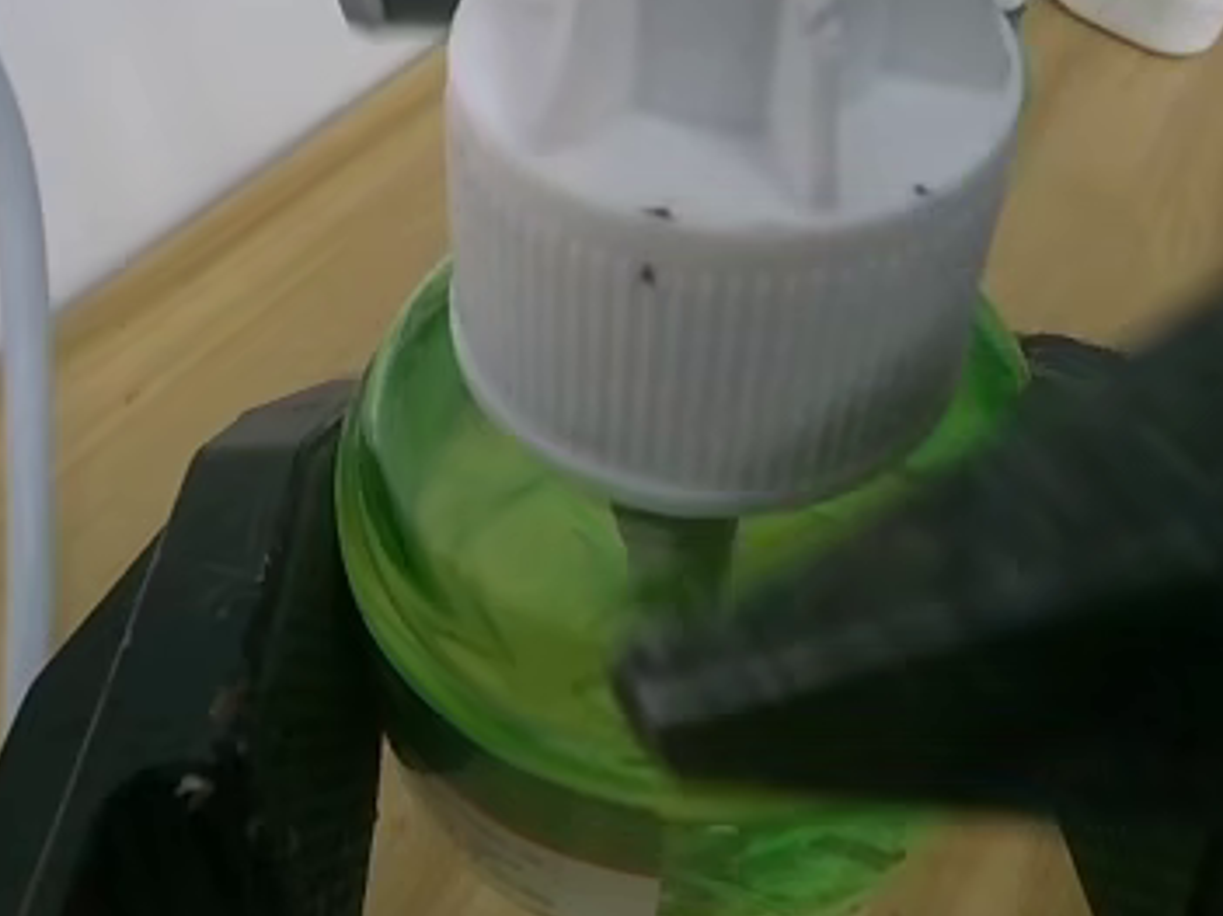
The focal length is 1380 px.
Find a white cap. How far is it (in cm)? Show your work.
Pixel: (736, 60)
Endpoints: (465, 1), (994, 1)
Size in pixels = 994 − 465 = 529 px
Physical size ≈ 2.3 cm
Distance from the camera = focal length × physical size / size in pixels = 1380 × 2.3 / 529 = 6.0 cm
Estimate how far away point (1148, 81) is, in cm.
42.1
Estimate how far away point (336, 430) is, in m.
0.08
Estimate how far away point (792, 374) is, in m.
0.06
